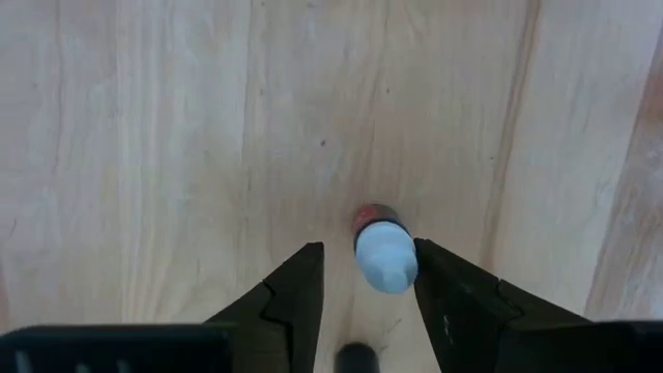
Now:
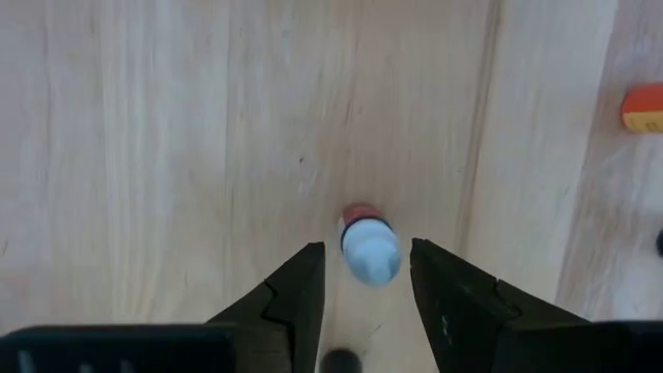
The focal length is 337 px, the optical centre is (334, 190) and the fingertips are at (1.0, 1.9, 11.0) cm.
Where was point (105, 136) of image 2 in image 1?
[118, 112]
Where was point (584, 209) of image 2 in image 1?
[624, 205]
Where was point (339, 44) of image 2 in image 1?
[368, 17]
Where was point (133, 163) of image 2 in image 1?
[146, 141]
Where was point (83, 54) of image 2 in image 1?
[97, 24]
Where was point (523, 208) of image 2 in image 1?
[557, 204]
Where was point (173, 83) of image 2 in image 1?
[190, 56]
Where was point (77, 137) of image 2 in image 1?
[88, 113]
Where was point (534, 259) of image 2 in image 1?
[566, 258]
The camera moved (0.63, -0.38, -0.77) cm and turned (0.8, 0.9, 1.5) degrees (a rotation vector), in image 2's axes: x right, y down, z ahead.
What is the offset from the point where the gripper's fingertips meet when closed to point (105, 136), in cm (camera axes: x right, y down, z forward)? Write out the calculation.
Same point in image 1: (118, 112)
Lens distortion: small
Without the rotation = (118, 112) rotated by (-0.8, -0.9, -1.5) degrees = (109, 122)
Parallax in y = 122 − 136 = -14 px
Pixels from centre = 122 − 190 = -68 px
Depth = (focal length × move down − pixels from centre × move ahead) ÷ parallax = (337 × (-0.38) − (-68) × (-0.77)) ÷ (-14) = (-128.06 − 52.36) ÷ (-14) = -180.42 ÷ (-14) = 12.9 cm
Right of the camera = (x − centre x) × depth ÷ focal length = (105 − 334) × 12.9 ÷ 337 = -8.8 cm
Down from the camera = (y − centre y) × depth ÷ focal length = (136 − 190) × 12.9 ÷ 337 = -2.1 cm
Offset = (right, down, depth) − fingertips = (-8.8, -2.1, 12.9) − (1.0, 1.9, 11.0) = (-9.8, -4.0, 1.9) cm
Between the fingers? no
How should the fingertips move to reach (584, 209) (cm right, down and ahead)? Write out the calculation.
Same point in image 1: (624, 205)
Lens distortion: small
Without the rotation = (624, 205) rotated by (-0.8, -0.9, -1.5) degrees = (615, 202)
Parallax in x = 615 − 584 = 31 px
Pixels from centre = 615 − 334 = 281 px
Depth = (focal length × move right − pixels from centre × move ahead) ÷ parallax = (337 × 0.63 − 281 × (-0.77)) ÷ 31 = (212.31 − (-216.37)) ÷ 31 = 428.68 ÷ 31 = 13.8 cm
Right of the camera ≈ 10.4 cm
Down from the camera ≈ 0.8 cm
Offset = (right, down, depth) − fingertips = (10.4, 0.8, 13.8) − (1.0, 1.9, 11.0) = (9.4, -1.1, 2.8) cm
Between the fingers? no
